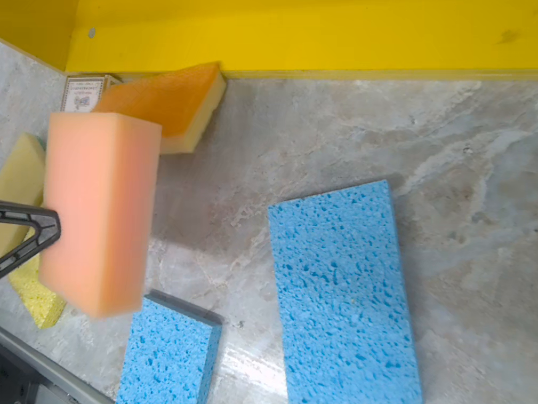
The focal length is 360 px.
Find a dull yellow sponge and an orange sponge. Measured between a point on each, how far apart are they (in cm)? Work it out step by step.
Dull yellow sponge: at (17, 186), depth ≈ 36.8 cm
Orange sponge: at (103, 146), depth ≈ 18.3 cm
Difference in the image plane ≈ 15.9 cm
Depth difference = 36.8 - 18.3 = 18.5 cm
Total distance = √(difference in the image plane² + depth difference²) = √(15.9² + 18.5²) = 24.4 cm
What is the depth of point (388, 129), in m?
0.222
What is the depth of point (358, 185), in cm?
21.3
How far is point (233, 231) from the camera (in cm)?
26.8
